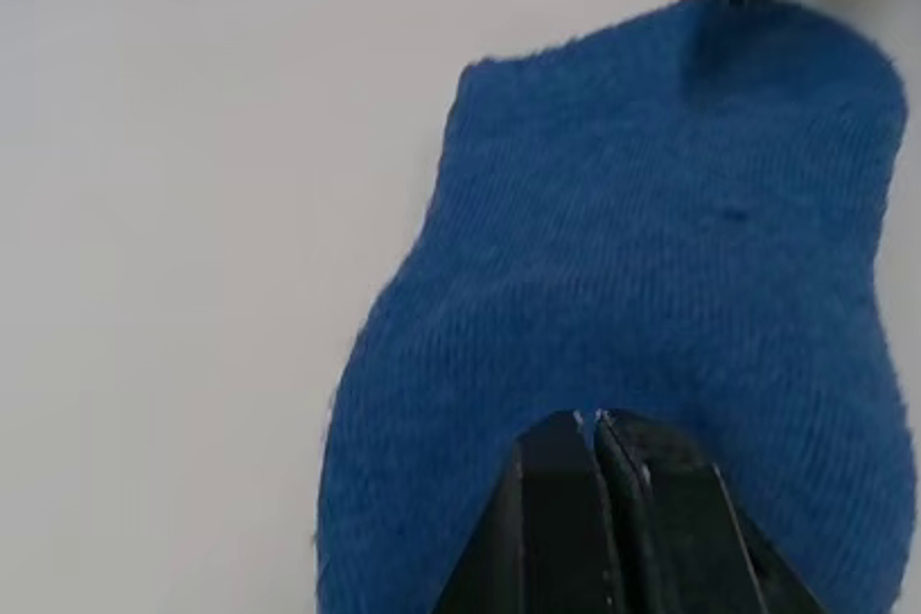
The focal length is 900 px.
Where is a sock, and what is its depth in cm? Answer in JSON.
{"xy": [651, 235], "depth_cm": 12.8}
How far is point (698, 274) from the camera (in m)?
0.119
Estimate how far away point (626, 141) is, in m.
0.156
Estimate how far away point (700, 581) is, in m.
0.065
